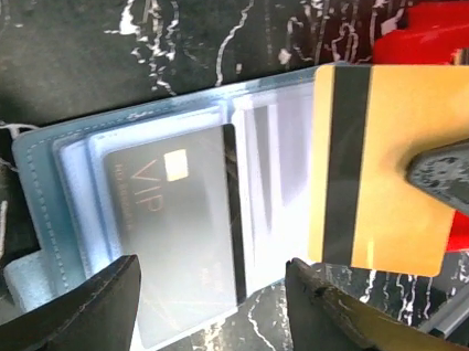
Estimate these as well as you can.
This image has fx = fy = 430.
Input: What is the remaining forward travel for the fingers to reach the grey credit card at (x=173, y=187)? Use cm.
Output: 2.9 centimeters forward.
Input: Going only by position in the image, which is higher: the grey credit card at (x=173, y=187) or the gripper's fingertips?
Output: The grey credit card at (x=173, y=187).
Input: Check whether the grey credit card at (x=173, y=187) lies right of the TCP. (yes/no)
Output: No
